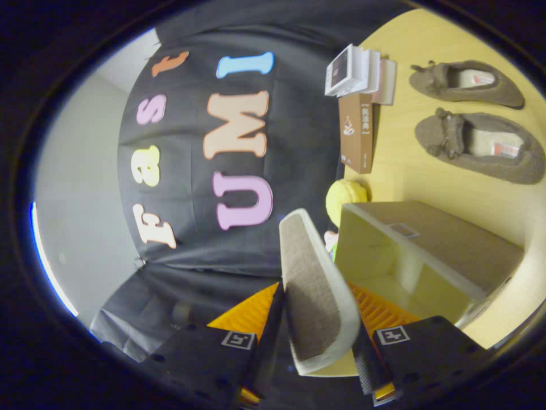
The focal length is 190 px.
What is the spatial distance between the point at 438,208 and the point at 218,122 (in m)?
0.957

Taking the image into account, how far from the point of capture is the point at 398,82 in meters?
0.286

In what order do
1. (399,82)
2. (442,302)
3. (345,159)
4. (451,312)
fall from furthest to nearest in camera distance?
(345,159) > (399,82) > (442,302) > (451,312)

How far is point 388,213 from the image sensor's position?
220 millimetres

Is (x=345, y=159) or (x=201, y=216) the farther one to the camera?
(x=201, y=216)

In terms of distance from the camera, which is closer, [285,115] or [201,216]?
[285,115]

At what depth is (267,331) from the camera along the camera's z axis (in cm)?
7.4

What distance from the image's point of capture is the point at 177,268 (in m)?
1.087

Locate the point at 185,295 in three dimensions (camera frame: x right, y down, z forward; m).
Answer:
(-0.528, 0.558, 0.855)

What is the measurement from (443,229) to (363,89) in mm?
447

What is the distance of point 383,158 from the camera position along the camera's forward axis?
421mm

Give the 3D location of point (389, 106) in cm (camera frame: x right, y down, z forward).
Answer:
(28.8, -31.1, 35.6)

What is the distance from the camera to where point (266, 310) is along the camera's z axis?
98mm

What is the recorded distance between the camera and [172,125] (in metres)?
0.832

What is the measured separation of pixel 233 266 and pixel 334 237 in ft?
2.328

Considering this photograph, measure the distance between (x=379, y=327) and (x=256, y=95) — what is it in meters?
1.001

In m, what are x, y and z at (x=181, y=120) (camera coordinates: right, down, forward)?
(-0.522, -0.514, 0.824)

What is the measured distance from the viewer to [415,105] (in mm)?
255

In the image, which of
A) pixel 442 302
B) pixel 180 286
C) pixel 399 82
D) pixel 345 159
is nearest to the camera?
pixel 442 302

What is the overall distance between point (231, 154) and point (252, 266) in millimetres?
717

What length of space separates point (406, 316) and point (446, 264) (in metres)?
0.064

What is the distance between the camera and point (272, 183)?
3.066 feet

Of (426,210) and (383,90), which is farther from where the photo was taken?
(383,90)
